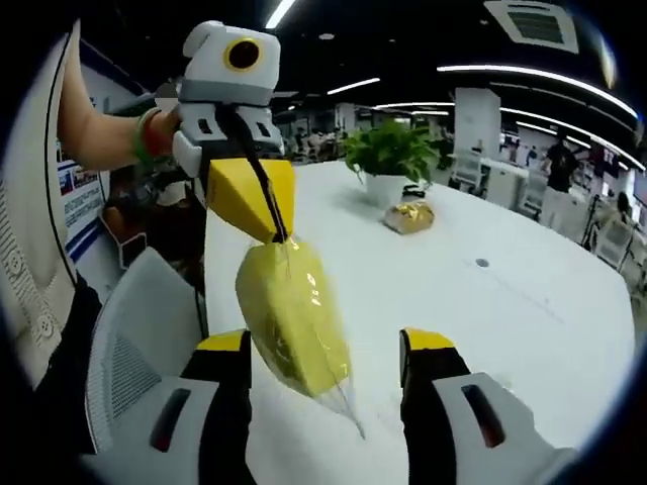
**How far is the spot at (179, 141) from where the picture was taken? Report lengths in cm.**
9.7 cm

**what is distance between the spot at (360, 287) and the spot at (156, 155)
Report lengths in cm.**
40.6 cm

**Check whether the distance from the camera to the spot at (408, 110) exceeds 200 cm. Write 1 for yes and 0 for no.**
1

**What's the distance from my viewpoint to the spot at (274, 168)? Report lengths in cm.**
11.1 cm

